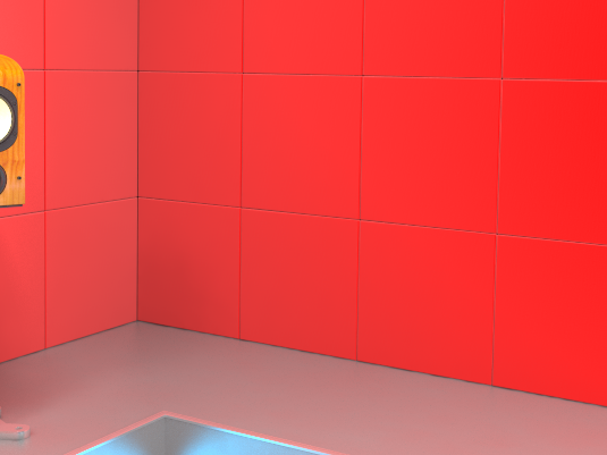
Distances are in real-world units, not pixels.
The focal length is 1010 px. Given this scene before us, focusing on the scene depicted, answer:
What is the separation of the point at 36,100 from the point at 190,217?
748mm

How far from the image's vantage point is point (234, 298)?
3826 millimetres

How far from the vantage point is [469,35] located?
3.21 metres

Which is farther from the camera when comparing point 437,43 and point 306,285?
point 306,285

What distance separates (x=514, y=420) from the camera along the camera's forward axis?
3.01 metres

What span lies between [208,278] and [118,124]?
0.69 metres

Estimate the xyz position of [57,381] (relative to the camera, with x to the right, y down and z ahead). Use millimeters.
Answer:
(-794, 495, 3304)

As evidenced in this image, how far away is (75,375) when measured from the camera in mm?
3377

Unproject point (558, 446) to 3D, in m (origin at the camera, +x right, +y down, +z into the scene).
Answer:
(0.70, 0.60, 2.81)

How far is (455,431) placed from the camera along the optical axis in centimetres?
291

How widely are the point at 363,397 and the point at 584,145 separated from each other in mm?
1037

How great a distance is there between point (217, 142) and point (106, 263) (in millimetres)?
642

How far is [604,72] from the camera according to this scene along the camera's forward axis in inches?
118

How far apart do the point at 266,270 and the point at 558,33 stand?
4.50 ft

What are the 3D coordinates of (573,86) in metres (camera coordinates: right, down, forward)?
(0.83, -0.43, 3.05)

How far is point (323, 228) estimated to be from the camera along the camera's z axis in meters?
3.58

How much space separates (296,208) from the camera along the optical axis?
3630 mm

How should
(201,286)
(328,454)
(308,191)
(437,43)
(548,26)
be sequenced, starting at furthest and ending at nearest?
(201,286) > (308,191) > (437,43) > (548,26) > (328,454)

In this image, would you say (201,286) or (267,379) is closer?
(267,379)

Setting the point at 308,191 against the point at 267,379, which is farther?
the point at 308,191

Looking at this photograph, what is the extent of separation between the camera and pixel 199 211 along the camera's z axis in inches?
152

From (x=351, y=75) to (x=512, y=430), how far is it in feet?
4.25

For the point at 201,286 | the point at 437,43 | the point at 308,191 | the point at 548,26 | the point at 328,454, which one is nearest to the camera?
the point at 328,454
